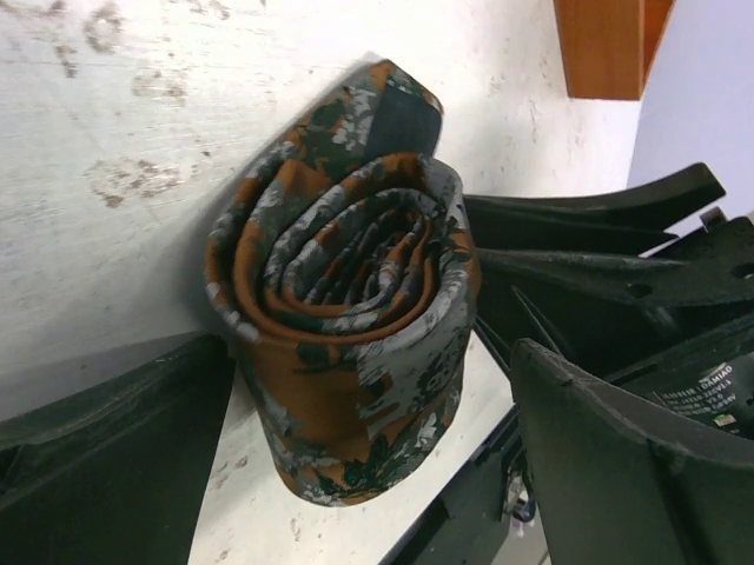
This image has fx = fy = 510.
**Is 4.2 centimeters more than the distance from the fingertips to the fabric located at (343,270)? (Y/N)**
Y

